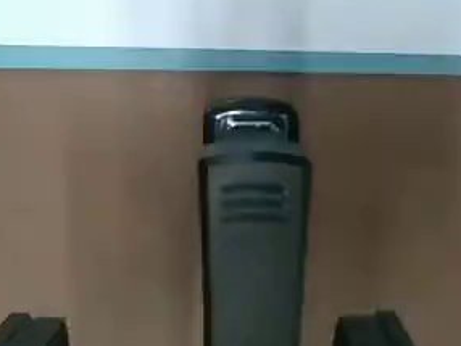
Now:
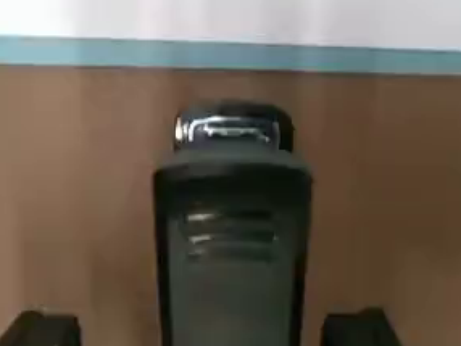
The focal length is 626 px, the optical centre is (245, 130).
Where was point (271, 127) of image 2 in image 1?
[281, 119]
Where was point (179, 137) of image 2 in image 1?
[208, 128]
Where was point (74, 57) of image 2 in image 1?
[122, 63]
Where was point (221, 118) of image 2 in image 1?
[242, 112]
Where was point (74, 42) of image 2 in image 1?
[121, 51]
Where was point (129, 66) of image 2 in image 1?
[166, 70]
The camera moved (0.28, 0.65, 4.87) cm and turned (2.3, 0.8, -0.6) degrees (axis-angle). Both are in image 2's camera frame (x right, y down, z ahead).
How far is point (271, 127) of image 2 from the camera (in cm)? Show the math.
In image 1: (281, 119)
Lens distortion: small
Without the rotation = (281, 119) rotated by (-2.3, -0.8, 0.6) degrees = (272, 144)
Parallax in y = 144 - 127 = 17 px
Pixels from centre = 144 - 130 = 14 px
Depth = (focal length · move down - pixels from centre · move ahead) / parallax = (626 · 0.65 - 14 · 4.87) / 17 = (406.9 - 68.18) / 17 = 338.72 / 17 = 19.9 cm
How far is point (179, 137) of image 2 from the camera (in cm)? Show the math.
In image 1: (208, 128)
Lens distortion: small
Without the rotation = (208, 128) rotated by (-2.3, -0.8, 0.6) degrees = (199, 153)
Parallax in x = 199 - 179 = 20 px
Pixels from centre = 199 - 245 = -46 px
Depth = (focal length · move right - pixels from centre · move ahead) / parallax = (626 · 0.28 - (-46) · 4.87) / 20 = (175.28 - (-224.02)) / 20 = 399.3 / 20 = 20.0 cm
